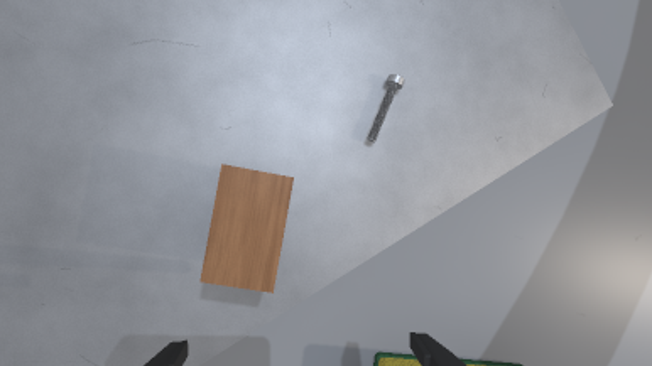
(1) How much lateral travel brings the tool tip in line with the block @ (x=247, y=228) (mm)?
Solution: left by 21
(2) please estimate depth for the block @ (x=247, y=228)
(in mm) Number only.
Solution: 149
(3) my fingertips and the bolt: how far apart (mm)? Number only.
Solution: 130
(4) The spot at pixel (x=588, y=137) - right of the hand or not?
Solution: yes
